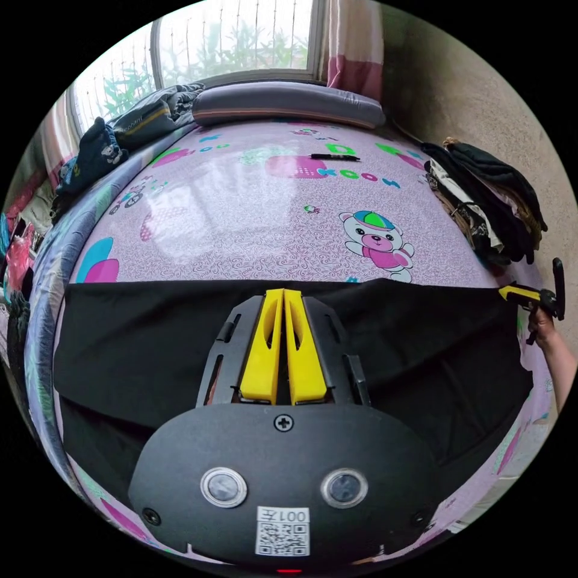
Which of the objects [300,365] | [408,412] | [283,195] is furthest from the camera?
[283,195]

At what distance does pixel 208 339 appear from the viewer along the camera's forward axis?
0.170m

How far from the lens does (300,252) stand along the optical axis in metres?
0.217

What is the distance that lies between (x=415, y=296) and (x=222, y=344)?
0.225 metres

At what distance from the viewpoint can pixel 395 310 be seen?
0.183 m

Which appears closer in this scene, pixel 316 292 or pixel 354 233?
pixel 316 292

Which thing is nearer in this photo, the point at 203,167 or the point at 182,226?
the point at 182,226

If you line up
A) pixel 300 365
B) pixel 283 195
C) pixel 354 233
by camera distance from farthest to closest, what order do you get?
pixel 283 195
pixel 354 233
pixel 300 365

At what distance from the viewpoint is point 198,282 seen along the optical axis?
19.6 cm

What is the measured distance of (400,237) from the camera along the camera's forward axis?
0.801ft

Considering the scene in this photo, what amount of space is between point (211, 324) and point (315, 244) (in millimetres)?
166

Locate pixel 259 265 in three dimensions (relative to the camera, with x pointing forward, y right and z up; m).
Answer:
(0.207, -0.038, 0.034)

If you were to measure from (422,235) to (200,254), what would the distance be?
38.1cm

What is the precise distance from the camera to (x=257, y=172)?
31.3cm

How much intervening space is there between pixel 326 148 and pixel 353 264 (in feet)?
1.463

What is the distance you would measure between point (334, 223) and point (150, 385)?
33.6cm

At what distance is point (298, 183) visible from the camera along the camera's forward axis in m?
0.293

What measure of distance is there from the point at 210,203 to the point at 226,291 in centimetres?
18.7

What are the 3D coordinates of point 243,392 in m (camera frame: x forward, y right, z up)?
(0.060, -0.019, -0.040)

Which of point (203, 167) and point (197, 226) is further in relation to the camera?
point (203, 167)

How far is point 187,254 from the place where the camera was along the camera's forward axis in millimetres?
214

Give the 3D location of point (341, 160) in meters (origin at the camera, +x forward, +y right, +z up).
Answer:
(0.365, 0.135, 0.356)

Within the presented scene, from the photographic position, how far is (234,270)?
203mm
